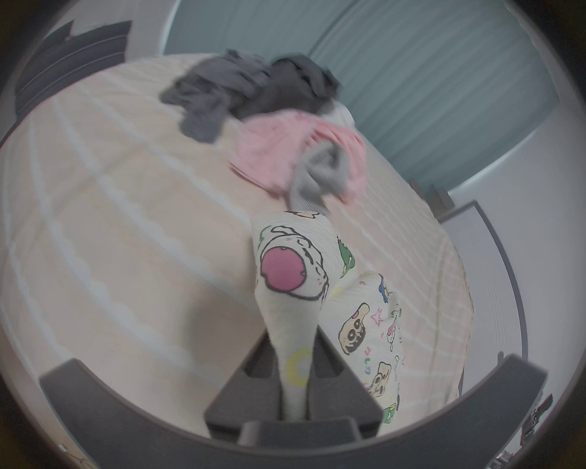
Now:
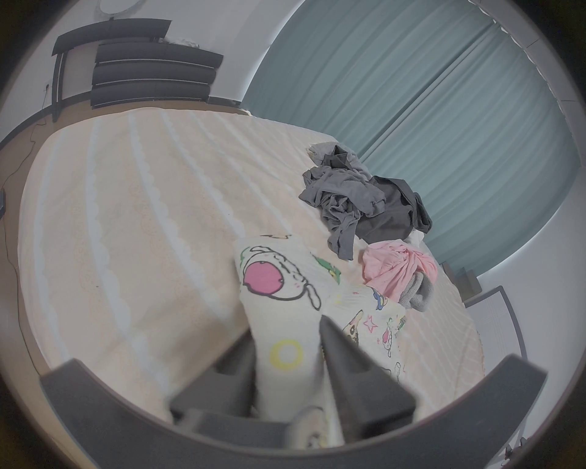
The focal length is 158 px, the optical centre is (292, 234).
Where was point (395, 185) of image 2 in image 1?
[289, 60]
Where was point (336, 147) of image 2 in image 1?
[229, 51]
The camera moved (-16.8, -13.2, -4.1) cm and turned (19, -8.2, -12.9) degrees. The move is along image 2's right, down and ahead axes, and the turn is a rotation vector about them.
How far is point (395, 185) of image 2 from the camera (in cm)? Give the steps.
Match in image 1: (289, 60)
Lens distortion: too large to triangulate
Depth ≈ 36.5 cm
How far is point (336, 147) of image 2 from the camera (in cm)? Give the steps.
Match in image 1: (229, 51)
Lens distortion: too large to triangulate
Depth ≈ 48.1 cm
